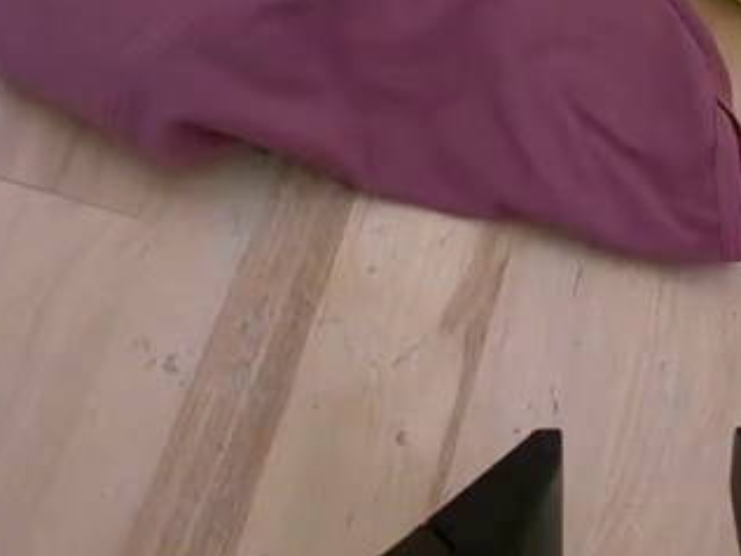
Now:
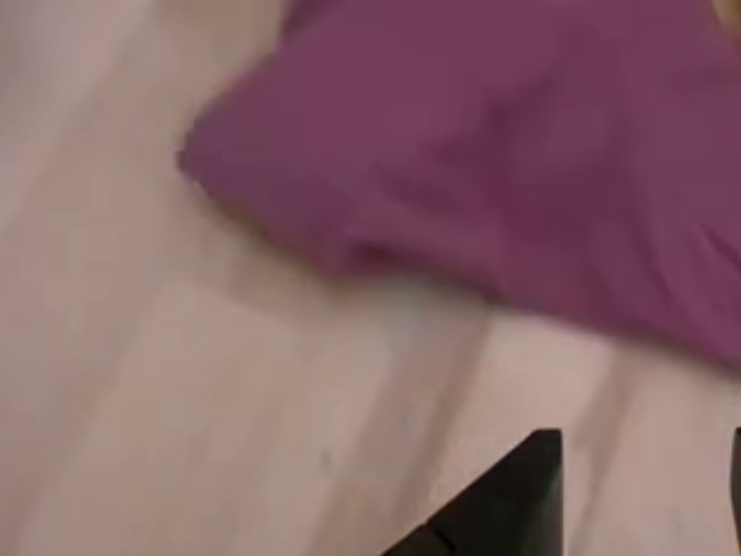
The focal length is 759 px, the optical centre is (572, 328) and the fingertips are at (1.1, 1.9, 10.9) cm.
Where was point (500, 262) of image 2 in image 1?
[346, 143]
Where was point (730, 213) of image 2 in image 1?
[594, 80]
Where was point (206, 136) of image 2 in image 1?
out of view
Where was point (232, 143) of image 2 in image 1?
[5, 7]
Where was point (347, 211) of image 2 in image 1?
[157, 83]
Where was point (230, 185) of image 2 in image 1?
[11, 58]
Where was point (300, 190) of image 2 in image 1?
[99, 61]
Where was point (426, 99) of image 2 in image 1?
out of view
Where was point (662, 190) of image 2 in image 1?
[519, 56]
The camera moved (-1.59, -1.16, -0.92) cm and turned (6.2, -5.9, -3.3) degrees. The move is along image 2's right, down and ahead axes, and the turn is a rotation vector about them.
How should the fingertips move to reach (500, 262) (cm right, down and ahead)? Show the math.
In image 1: (346, 143)
Lens distortion: small
With the camera's turn undone = (346, 143) rotated by (-6.2, 5.9, 3.3) degrees = (441, 222)
Shift in x = 441 - 500 = -59 px
Pixels from centre = 441 - 572 = -131 px
Depth = (focal length * move right - pixels from centre * move ahead) / shift = (759 * (-1.59) - (-131) * (-0.92)) / (-59) = (-1206.81 - 120.52) / (-59) = -1327.33 / (-59) = 22.5 cm
Right of the camera = (x - centre x) * depth / focal length = (500 - 572) * 22.5 / 759 = -2.1 cm
Down from the camera = (y - centre y) * depth / focal length = (262 - 328) * 22.5 / 759 = -2.0 cm
From the fingertips = (right, down, depth) - fingertips = (-2.1, -2.0, 22.5) - (1.1, 1.9, 10.9) = (-3.2, -3.9, 11.6) cm
Would the fingertips close on that exact spot? no
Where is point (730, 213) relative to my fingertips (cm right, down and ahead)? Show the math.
In image 1: (594, 80)
Lens distortion: small
With the camera's turn undone = (594, 80) rotated by (-6.2, 5.9, 3.3) degrees = (683, 170)
Shift in x = 683 - 730 = -47 px
Pixels from centre = 683 - 572 = 111 px
Depth = (focal length * move right - pixels from centre * move ahead) / shift = (759 * (-1.59) - 111 * (-0.92)) / (-47) = (-1206.81 - (-102.12)) / (-47) = -1104.69 / (-47) = 23.5 cm
Right of the camera = (x - centre x) * depth / focal length = (730 - 572) * 23.5 / 759 = 4.9 cm
Down from the camera = (y - centre y) * depth / focal length = (213 - 328) * 23.5 / 759 = -3.6 cm
From the fingertips = (right, down, depth) - fingertips = (4.9, -3.6, 23.5) - (1.1, 1.9, 10.9) = (3.8, -5.5, 12.6) cm
Would the fingertips close on that exact spot? no
